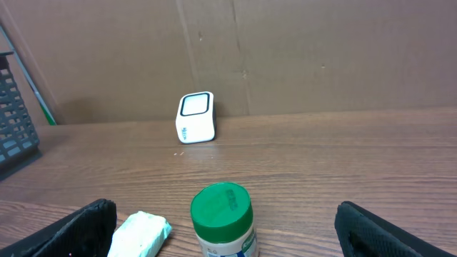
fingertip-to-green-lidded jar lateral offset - left 0.6 cm
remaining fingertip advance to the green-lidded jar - 11.3 cm
